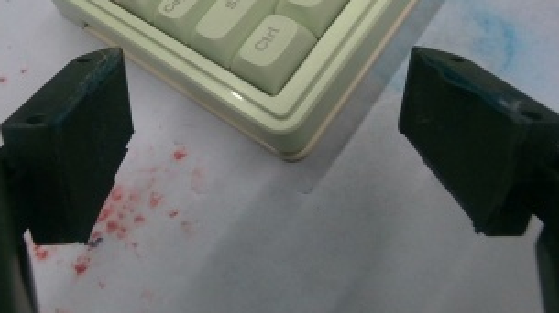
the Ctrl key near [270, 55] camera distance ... 11.6 centimeters
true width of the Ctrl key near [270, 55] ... 2.2 centimeters
